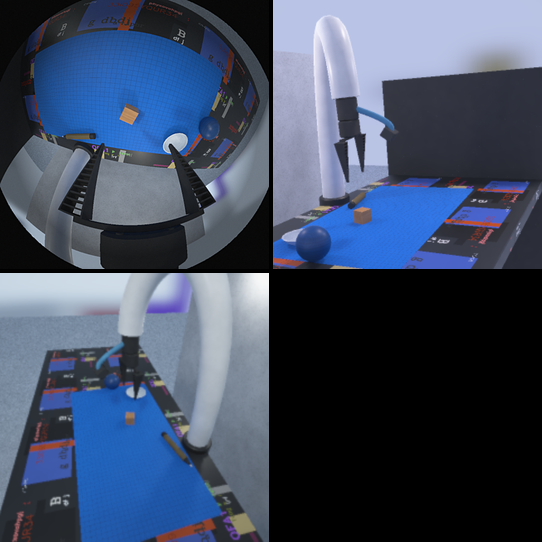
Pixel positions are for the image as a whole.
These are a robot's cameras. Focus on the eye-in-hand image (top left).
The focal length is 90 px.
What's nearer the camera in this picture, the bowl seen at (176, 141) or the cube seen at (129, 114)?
cube
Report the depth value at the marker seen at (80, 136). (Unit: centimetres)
24.0
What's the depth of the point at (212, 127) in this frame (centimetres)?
16.5
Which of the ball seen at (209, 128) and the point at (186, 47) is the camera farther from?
ball seen at (209, 128)
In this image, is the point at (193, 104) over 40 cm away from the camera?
no
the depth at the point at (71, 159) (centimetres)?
22.8
